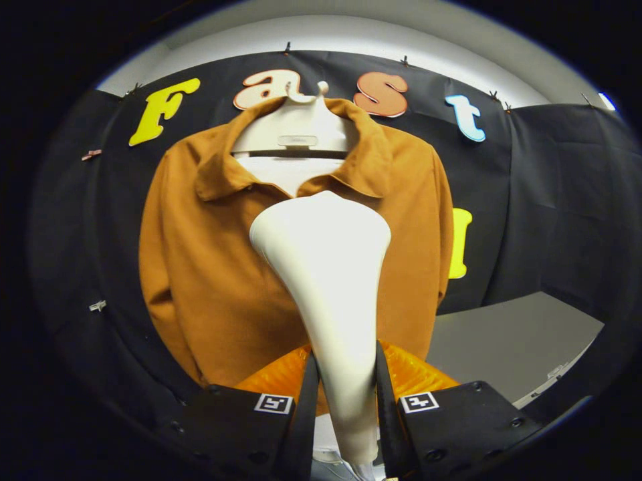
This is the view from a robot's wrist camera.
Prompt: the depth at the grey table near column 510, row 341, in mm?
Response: 261 millimetres

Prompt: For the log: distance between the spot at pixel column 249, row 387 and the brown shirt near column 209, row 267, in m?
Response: 0.191 metres

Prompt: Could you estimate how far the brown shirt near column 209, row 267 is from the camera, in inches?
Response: 9.3 inches

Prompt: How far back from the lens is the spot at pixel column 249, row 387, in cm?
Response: 7.7 centimetres

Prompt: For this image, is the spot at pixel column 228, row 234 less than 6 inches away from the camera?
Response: No

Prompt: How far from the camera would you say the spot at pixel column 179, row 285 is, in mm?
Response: 230 millimetres

